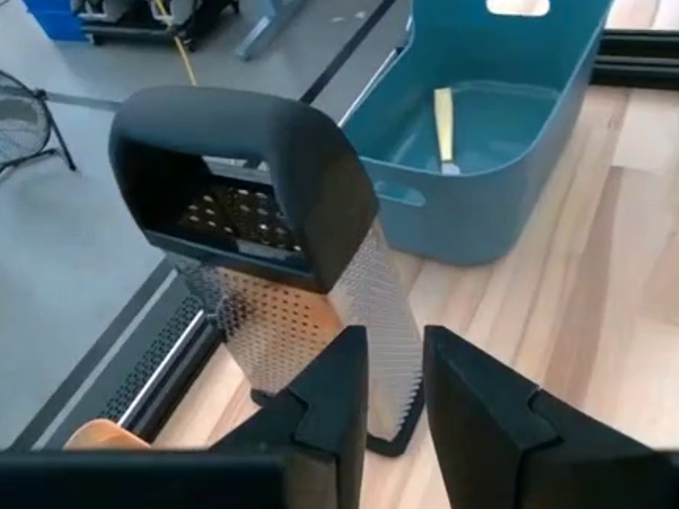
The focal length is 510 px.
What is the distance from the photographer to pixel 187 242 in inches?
9.49

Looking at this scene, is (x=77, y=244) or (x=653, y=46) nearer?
(x=653, y=46)

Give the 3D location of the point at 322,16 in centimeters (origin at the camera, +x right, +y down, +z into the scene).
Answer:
(-8.8, -130.3, 280.5)

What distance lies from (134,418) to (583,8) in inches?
20.01

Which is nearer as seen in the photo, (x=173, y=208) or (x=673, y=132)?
(x=173, y=208)

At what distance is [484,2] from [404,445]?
16.70 inches

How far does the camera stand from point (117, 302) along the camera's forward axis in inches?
69.70

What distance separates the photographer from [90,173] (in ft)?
7.716

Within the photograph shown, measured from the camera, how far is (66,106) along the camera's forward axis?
2.870 m

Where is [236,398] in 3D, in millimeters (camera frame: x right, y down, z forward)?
(-79, 111, 393)

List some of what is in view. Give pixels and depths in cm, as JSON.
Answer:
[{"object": "steel grater", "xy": [299, 291], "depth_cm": 22.2}]

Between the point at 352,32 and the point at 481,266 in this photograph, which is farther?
the point at 352,32

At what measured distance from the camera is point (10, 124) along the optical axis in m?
2.300

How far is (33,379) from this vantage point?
1634 mm

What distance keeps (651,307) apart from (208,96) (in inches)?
13.01

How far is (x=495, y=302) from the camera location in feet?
1.281

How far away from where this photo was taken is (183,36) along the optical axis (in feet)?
9.419

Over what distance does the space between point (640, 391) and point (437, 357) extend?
299 mm
